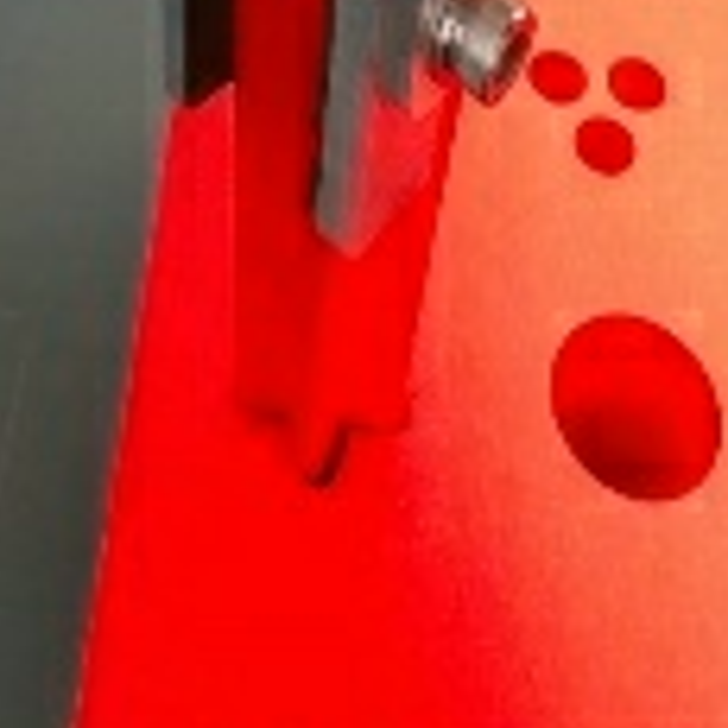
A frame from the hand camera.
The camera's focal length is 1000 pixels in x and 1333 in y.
Operator: What's the as-the-crow-flies distance from the spot at 598,237 to the spot at 642,142 in centimetres?
Robot: 3 cm
Operator: Would the spot at 408,693 be farther from the viewpoint than the spot at 642,142? (yes/no)
Robot: no
Operator: What's the depth of the spot at 598,237 in this frame in centimetres?
Robot: 24 cm
Operator: Find the depth of the spot at 224,351. Give it in centimetres.
Robot: 21 cm
Operator: Are the camera and the spot at 693,705 separated by more than 40 cm? (yes/no)
Robot: no
Operator: Length of the straight line joining the spot at 408,693 and the spot at 218,699 in centimetres?
Robot: 3 cm
